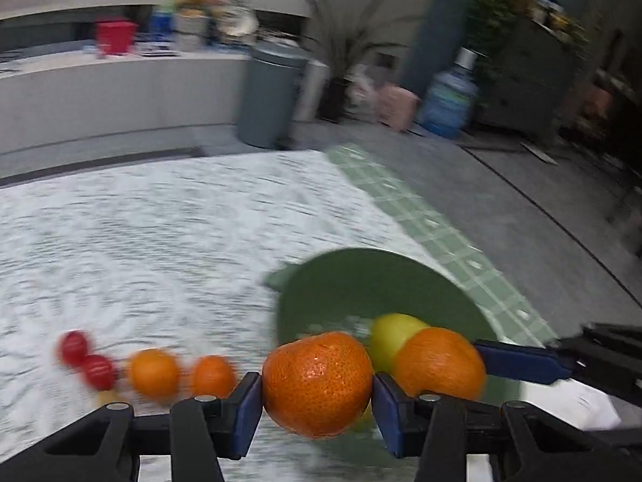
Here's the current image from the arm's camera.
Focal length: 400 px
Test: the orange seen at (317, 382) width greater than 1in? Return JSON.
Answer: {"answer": true}
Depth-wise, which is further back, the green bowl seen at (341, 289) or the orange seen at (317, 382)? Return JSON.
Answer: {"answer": "green bowl"}
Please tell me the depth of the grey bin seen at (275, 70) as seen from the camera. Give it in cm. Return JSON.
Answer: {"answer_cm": 133.2}
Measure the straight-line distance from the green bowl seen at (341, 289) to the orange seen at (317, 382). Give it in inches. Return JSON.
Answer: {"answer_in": 9.4}
